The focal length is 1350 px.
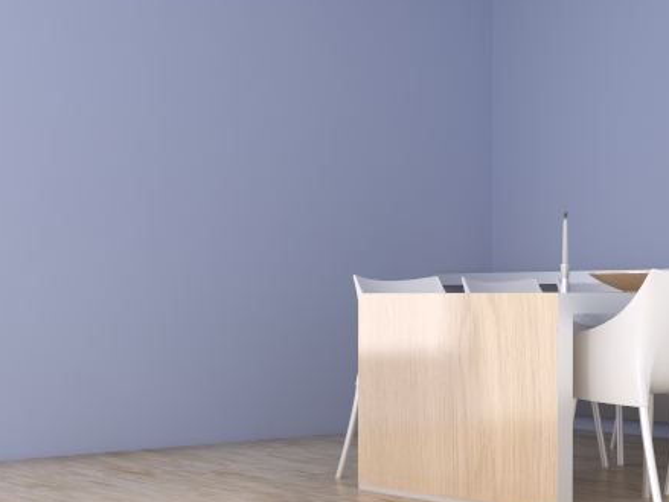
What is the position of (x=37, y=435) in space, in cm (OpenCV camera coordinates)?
(-130, 81, 604)

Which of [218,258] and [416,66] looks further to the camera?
[416,66]

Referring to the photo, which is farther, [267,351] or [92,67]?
[267,351]

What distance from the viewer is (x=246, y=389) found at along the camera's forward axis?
6709 millimetres

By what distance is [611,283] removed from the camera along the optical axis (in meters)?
5.15

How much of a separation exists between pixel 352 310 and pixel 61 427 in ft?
5.64

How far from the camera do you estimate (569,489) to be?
4.19 metres

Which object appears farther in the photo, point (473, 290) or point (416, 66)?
point (416, 66)

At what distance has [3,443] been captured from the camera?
19.5ft

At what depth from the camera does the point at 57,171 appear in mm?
6140

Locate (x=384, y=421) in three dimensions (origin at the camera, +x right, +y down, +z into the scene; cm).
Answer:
(18, 61, 484)

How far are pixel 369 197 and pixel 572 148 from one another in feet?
3.73

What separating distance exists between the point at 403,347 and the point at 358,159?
2.55 metres

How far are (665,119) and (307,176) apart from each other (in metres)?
1.85

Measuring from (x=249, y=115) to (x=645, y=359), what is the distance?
10.3ft

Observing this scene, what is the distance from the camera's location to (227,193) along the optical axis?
21.9 feet

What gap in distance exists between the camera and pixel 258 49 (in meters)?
6.81

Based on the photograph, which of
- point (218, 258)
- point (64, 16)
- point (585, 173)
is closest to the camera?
point (64, 16)

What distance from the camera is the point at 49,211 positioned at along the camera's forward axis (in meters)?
6.11

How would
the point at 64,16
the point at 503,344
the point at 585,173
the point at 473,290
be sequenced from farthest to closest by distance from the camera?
1. the point at 585,173
2. the point at 64,16
3. the point at 473,290
4. the point at 503,344

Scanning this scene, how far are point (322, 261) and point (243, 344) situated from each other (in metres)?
0.64

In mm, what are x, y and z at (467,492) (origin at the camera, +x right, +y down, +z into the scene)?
(444, 808, 4488)

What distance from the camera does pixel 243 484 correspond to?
5.11 metres
